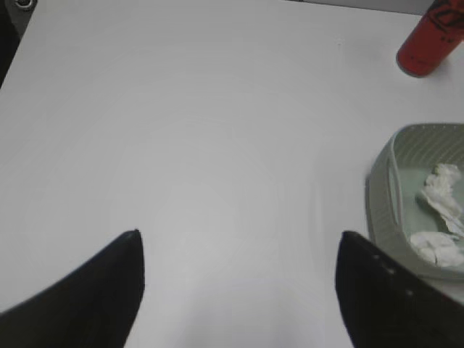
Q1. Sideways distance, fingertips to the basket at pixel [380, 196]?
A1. Right by 149 millimeters

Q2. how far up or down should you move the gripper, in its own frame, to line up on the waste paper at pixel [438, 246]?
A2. Down by 151 millimeters

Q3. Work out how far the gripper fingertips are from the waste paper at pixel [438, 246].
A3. 360 millimeters

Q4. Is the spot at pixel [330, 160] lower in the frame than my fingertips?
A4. No

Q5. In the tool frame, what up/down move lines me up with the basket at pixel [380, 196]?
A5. Down by 89 millimeters

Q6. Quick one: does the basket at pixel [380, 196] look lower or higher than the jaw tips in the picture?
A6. Higher

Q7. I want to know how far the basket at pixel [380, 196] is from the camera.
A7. 371 millimeters

